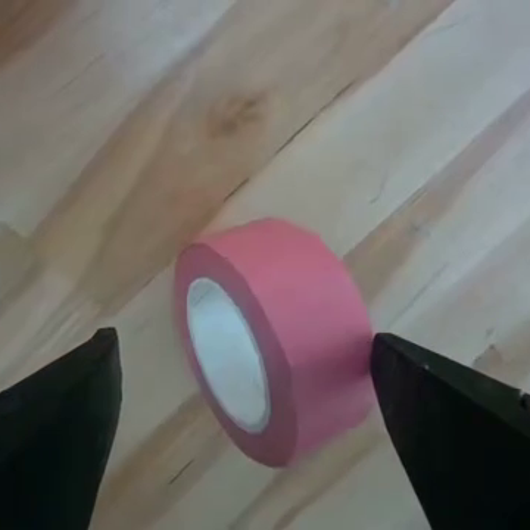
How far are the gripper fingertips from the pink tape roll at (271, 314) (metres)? Looks like 0.014m.
